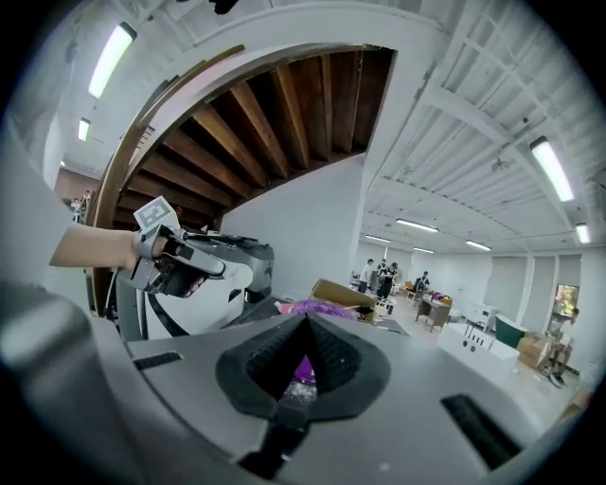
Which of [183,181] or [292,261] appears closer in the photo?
[183,181]

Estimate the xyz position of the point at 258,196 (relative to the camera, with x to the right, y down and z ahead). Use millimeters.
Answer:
(-621, -590, 1710)

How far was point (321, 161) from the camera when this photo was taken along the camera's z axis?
1599 millimetres

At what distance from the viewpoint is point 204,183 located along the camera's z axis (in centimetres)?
123.5

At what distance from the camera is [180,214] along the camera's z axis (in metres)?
1.205

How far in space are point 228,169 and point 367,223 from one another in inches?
153.79

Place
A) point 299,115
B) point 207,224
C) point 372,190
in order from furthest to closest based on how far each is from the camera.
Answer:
point 372,190
point 207,224
point 299,115

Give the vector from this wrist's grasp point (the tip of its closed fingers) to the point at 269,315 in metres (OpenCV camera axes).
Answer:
(-0.151, 0.254, 0.446)

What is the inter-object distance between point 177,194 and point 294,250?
1.448 metres

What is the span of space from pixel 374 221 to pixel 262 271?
3748mm

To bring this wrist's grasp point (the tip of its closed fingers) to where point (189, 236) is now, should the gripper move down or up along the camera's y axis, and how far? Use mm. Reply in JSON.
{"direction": "up", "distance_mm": 84}

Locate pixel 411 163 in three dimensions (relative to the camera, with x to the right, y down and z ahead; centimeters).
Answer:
(145.2, -110.8, 157.1)

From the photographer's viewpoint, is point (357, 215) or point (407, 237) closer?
point (357, 215)

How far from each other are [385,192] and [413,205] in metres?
0.788

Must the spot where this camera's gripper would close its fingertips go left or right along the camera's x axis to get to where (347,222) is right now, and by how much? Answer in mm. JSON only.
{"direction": "right", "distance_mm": 487}

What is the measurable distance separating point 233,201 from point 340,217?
1.390 m

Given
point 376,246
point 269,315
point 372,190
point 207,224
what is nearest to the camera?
point 269,315

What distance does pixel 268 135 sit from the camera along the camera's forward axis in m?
1.009

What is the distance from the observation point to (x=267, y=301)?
0.688m

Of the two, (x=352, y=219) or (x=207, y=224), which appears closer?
(x=352, y=219)

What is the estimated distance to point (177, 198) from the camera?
1.160m

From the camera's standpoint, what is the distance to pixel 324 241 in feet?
5.487

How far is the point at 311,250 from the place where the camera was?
1.677 meters

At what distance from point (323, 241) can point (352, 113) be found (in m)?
1.338

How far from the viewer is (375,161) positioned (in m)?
1.508

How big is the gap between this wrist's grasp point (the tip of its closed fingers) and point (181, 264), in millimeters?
215

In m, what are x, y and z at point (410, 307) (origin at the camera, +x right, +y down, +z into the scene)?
(3.848, 2.397, 4.364)
